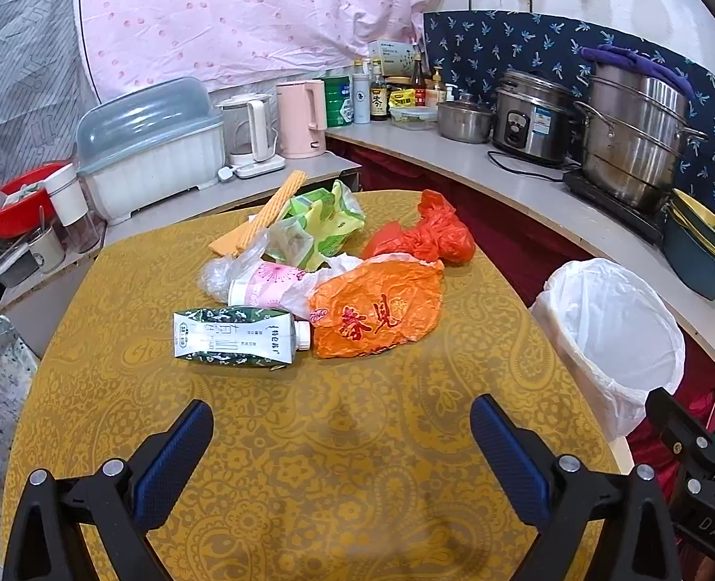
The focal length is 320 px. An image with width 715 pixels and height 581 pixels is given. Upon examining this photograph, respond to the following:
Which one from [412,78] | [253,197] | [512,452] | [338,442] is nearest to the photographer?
[512,452]

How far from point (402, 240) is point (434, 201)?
0.294 feet

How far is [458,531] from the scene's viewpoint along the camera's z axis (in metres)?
0.18

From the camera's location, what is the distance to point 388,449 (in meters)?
0.23

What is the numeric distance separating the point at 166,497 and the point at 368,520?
0.589 feet

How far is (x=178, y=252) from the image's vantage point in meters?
0.46

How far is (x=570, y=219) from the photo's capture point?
490mm

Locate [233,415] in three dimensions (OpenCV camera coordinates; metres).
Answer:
(-0.112, 0.113, 0.254)

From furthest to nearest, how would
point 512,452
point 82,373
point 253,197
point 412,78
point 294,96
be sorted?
1. point 412,78
2. point 294,96
3. point 253,197
4. point 82,373
5. point 512,452

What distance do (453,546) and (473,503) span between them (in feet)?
0.12

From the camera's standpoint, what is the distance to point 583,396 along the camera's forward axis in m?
0.26

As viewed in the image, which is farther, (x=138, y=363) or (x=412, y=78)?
(x=412, y=78)

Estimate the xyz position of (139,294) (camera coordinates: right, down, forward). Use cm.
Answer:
(-31.8, 0.2, 38.3)

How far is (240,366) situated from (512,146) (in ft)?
2.88

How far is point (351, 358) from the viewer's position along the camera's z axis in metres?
0.30

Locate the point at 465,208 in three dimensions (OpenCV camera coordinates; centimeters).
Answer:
(27.3, -20.6, 74.5)

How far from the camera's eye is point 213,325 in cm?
27.2

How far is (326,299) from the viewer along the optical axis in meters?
0.27

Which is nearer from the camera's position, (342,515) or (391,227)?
(342,515)

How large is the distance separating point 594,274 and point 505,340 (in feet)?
0.80

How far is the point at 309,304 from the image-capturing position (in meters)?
0.28

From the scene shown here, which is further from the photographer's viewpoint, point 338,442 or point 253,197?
point 253,197

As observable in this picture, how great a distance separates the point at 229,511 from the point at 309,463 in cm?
7.8
